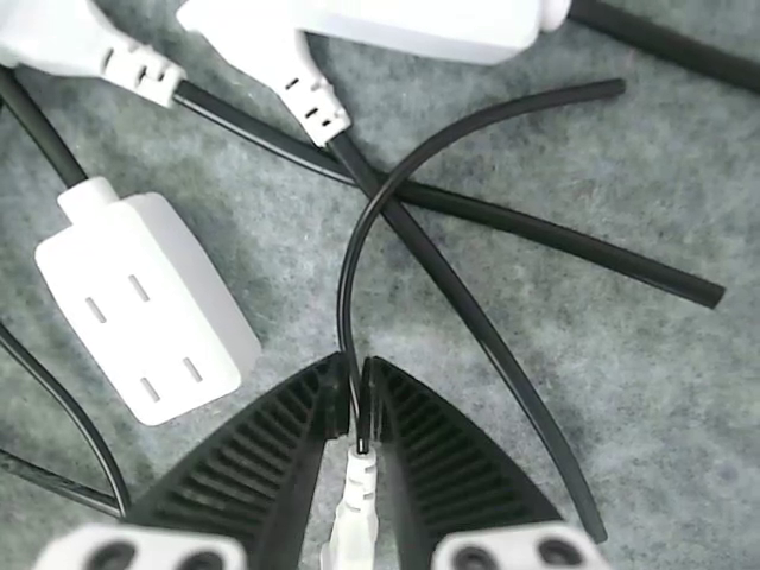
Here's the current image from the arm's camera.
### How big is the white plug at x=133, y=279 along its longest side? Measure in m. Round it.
Around 0.06 m

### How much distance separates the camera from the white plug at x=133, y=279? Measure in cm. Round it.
Around 12 cm

